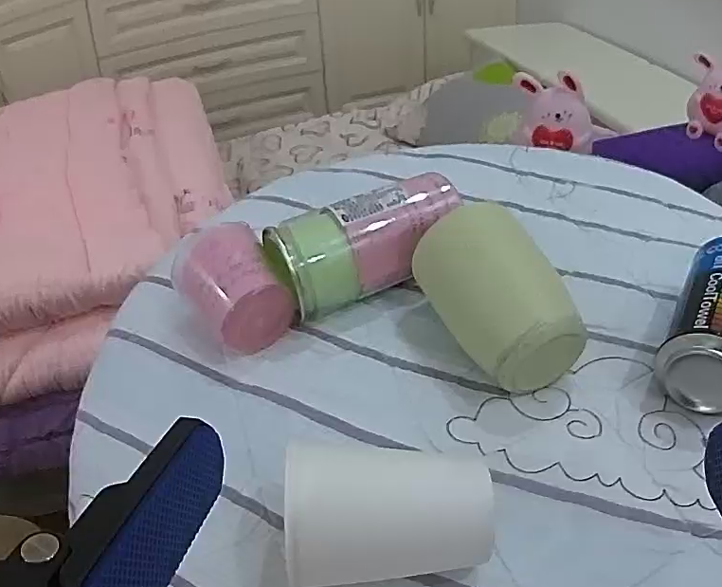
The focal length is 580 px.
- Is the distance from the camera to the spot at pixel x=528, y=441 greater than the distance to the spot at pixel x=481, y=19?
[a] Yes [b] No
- b
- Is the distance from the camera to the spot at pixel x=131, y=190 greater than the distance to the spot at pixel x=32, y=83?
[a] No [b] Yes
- a
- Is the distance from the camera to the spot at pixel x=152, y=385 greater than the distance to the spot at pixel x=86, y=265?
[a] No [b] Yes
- a
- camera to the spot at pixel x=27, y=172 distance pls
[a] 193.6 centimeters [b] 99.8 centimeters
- b
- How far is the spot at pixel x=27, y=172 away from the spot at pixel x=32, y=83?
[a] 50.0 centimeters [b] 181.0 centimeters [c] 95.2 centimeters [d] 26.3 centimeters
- c
